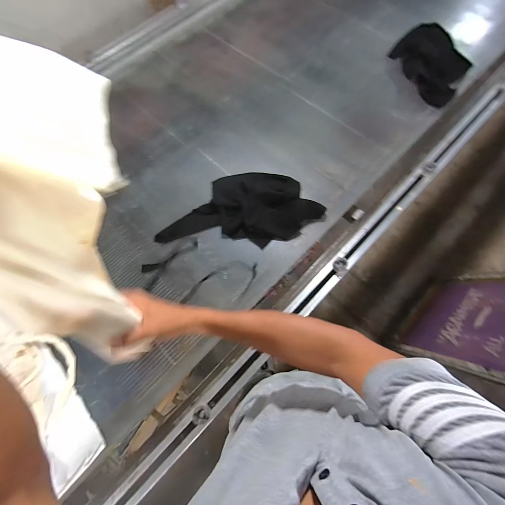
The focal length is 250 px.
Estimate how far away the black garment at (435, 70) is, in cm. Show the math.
Endpoints: (402, 36), (452, 98)
Physical size ≈ 30.5 cm
Size in pixels = sqrt((452 - 402)^2 + (98 - 36)^2) = 80 px
Distance = focal length * physical size / size in pixels = 250 * 30.5 / 80 = 95.3 cm
